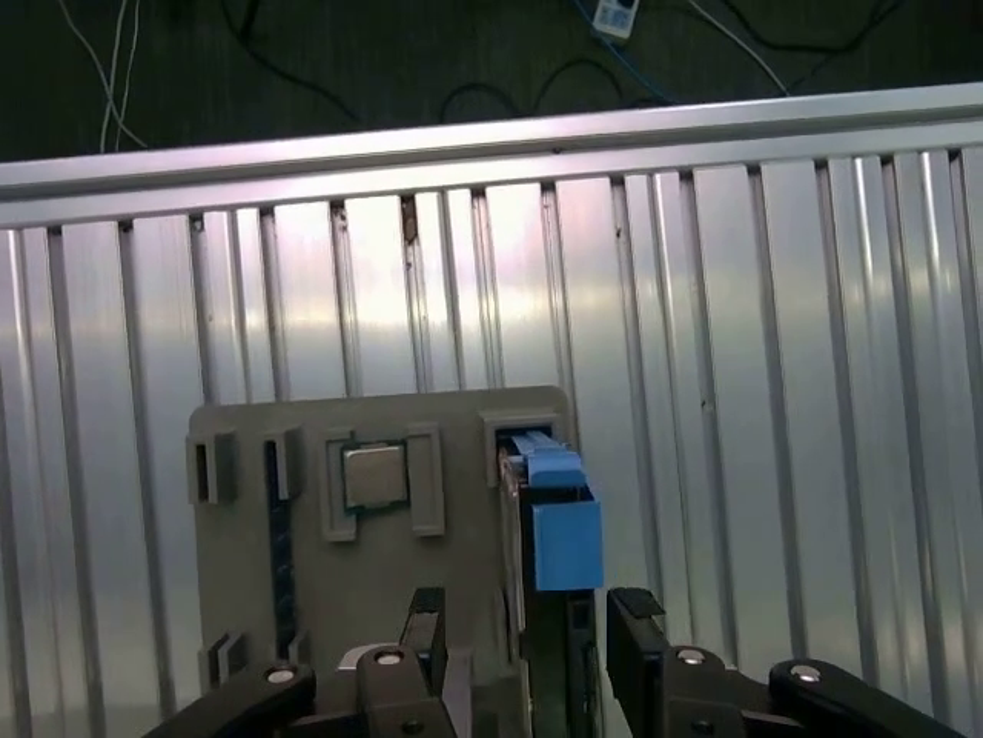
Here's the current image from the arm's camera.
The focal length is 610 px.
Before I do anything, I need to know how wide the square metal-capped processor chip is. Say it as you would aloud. three centimetres
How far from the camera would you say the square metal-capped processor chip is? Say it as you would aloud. thirty-three centimetres
